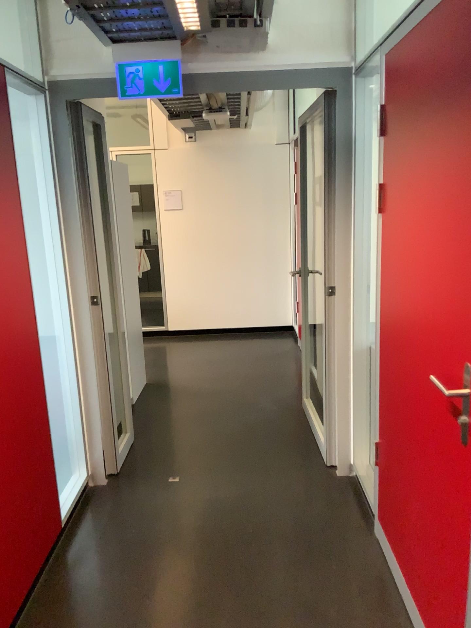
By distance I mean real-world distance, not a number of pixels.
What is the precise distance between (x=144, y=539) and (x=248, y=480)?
706 millimetres

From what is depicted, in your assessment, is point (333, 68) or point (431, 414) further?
point (333, 68)

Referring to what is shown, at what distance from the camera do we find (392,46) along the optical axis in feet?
6.17

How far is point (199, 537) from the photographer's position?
248 centimetres

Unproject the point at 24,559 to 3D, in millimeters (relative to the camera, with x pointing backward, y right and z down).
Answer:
(-2080, -845, 1015)

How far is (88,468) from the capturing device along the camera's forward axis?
291 centimetres

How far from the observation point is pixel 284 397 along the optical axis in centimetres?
418

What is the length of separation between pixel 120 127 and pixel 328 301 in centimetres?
241

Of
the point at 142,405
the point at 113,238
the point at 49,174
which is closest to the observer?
the point at 49,174

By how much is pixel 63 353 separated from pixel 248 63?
171cm

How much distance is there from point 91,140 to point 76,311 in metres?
0.92

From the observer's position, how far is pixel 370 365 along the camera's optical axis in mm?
2617

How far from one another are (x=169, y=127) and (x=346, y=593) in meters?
3.99

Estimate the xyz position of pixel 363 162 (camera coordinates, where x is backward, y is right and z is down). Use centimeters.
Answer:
(-253, 63, -71)

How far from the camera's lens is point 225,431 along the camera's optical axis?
3.59m

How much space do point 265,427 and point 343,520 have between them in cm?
114

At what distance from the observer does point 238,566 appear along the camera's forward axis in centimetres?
227

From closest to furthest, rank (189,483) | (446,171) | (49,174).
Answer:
1. (446,171)
2. (49,174)
3. (189,483)

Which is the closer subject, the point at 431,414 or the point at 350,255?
the point at 431,414

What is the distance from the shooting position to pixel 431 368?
65.2 inches

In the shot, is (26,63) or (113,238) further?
(113,238)

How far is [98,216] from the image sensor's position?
9.36ft

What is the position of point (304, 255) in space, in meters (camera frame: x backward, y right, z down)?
(-4.18, 0.56, -0.42)
